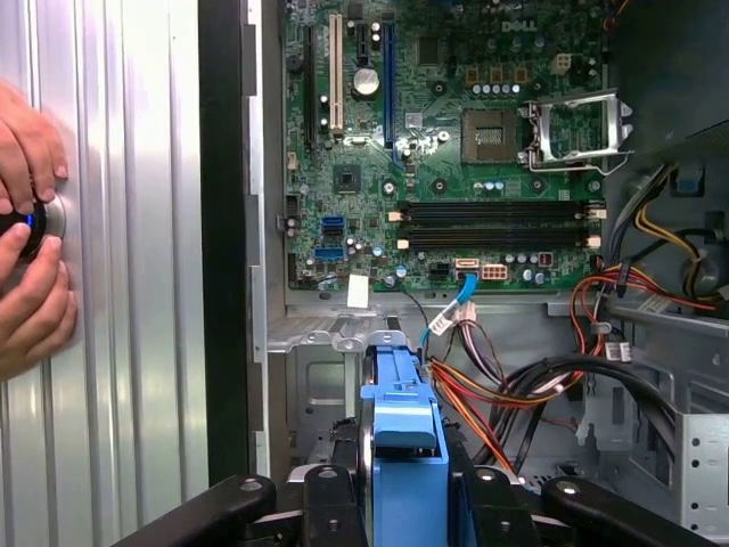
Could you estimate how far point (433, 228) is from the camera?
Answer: 13.7 inches
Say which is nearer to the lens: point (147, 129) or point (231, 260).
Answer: Point (231, 260)
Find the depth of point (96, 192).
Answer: 14.8 inches
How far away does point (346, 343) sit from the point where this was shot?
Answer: 8.5 inches
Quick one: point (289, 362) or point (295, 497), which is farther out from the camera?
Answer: Point (289, 362)
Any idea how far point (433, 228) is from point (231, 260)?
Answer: 7.4 inches
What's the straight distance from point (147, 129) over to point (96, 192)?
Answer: 2.7 inches
